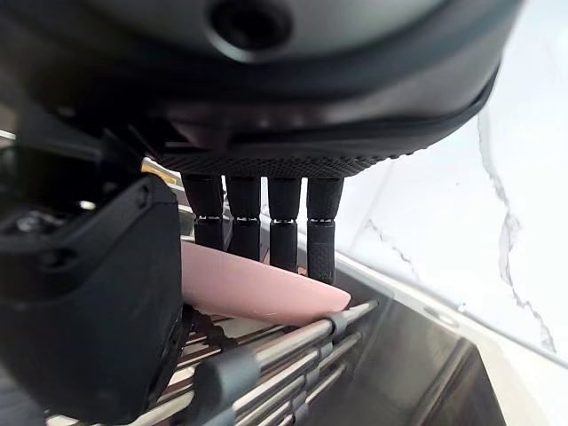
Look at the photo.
pixel (365,211) range from camera: 403 mm
pixel (184,159) depth from viewpoint: 74 mm
which nearer pixel (550,16) or pixel (353,383): Pixel (353,383)
far object pixel (327,201) vs pixel (467,297): Pixel (467,297)
distance camera to pixel (396,193): 377 mm
d(pixel (550,16), pixel (327,201)): 377 mm
